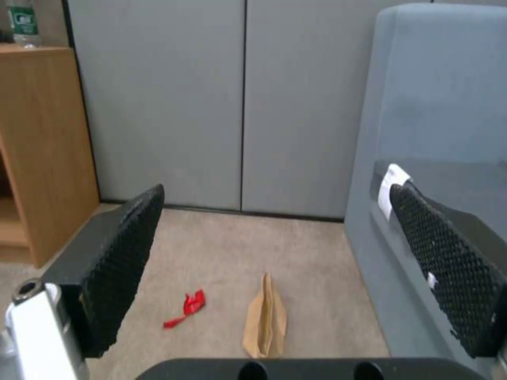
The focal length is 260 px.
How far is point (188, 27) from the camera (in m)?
0.756
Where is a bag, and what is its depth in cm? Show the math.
Position in the image: (265, 316)
Opposite edges: (247, 312), (287, 319)
Size in the image = sqrt((287 - 247)^2 + (319 - 312)^2) = 41 px
True size: about 9.7 cm
Depth = focal length * true size / size in the image = 260 * 9.7 / 41 = 61.5 cm
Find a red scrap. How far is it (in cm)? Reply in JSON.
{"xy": [186, 307], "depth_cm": 62.5}
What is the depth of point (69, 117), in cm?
78.2
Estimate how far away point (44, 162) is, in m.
0.693
